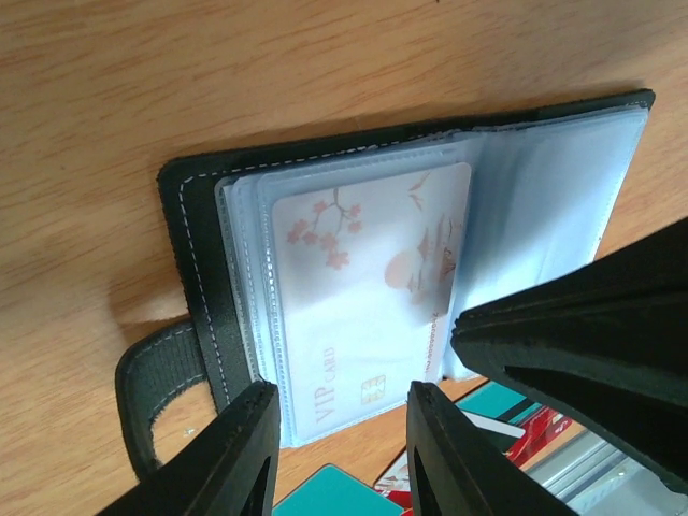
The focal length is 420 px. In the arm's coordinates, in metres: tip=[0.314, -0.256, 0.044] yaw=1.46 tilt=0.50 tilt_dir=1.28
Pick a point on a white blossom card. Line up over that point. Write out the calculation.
White blossom card: pixel (371, 269)
Where the gripper would land: (302, 339)
Gap right in the picture ≈ 0.020 m
Gap up in the picture ≈ 0.017 m
Picture right, in the arm's axes = (cos(yaw), sin(yaw)) = (cos(1.46), sin(1.46)) = (0.111, 0.994)
Picture up, in the arm's axes = (-sin(yaw), cos(yaw)) = (-0.994, 0.111)
Move = gap right * picture right + gap up * picture up = 0.020 * (0.111, 0.994) + 0.017 * (-0.994, 0.111) = (-0.015, 0.022) m
New position = tip + move = (0.314, -0.256) + (-0.015, 0.022) = (0.299, -0.234) m
Length of the move = sqrt((-0.015)^2 + 0.022^2) = 0.027 m
Lined up to begin with (within 0.02 m)? 0.027 >= 0.02, so no
